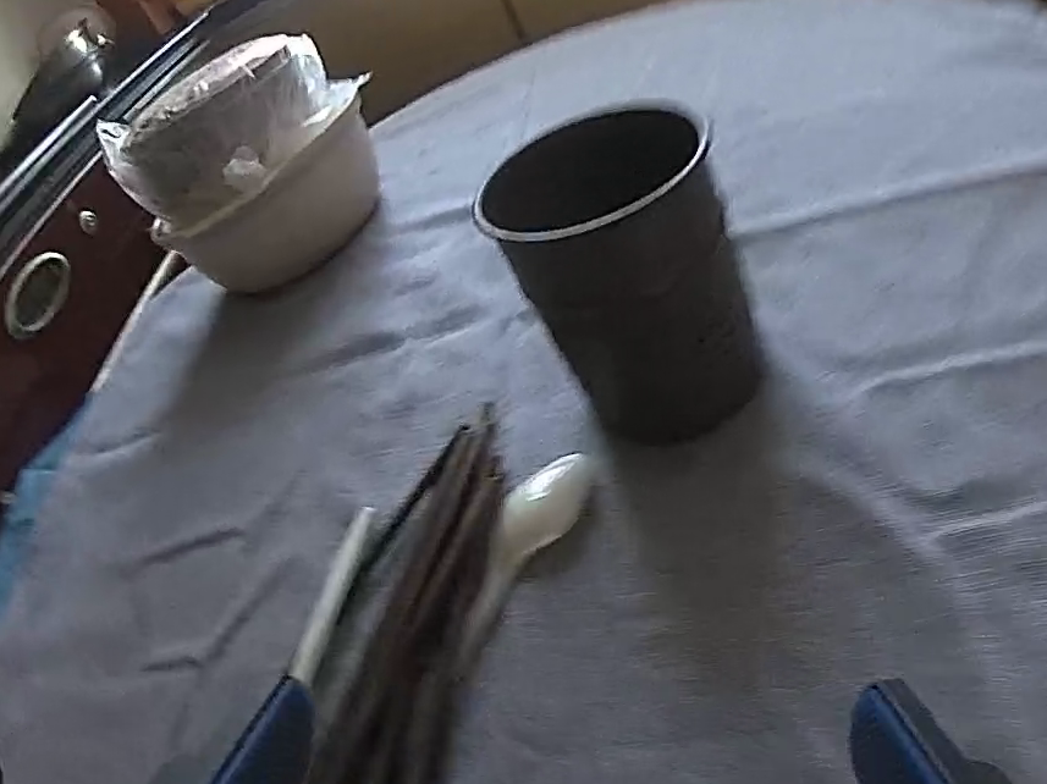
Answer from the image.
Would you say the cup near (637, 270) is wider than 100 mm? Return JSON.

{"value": false}

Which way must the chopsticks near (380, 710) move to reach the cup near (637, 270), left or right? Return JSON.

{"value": "right"}

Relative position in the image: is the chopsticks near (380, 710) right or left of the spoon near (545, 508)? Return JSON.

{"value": "left"}

